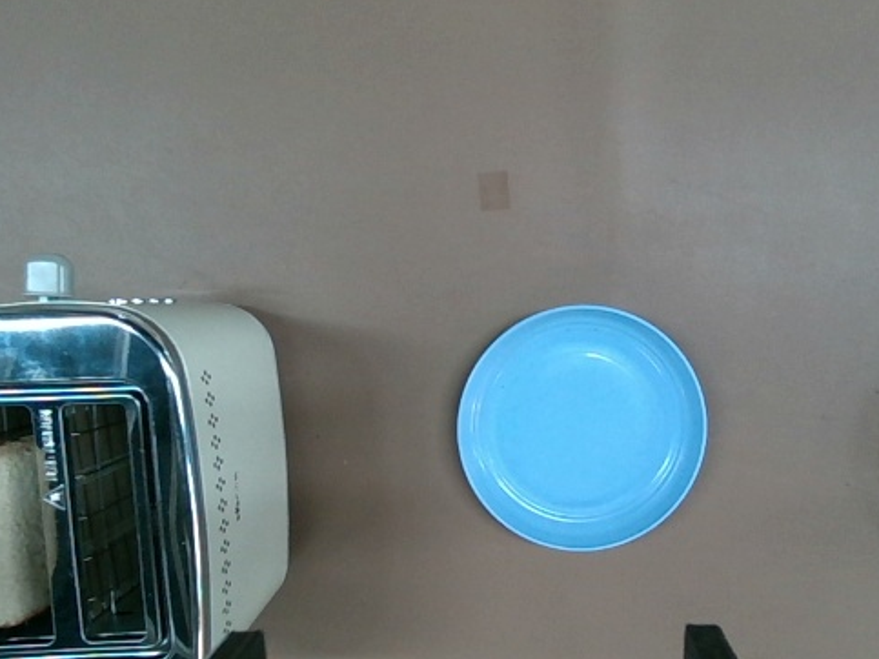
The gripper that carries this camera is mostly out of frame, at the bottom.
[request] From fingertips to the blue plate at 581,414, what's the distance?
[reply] 415 millimetres
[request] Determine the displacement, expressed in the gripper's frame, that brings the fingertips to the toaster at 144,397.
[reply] 200 millimetres to the left, 31 millimetres up, 227 millimetres forward
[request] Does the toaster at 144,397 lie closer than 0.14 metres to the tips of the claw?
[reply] Nope
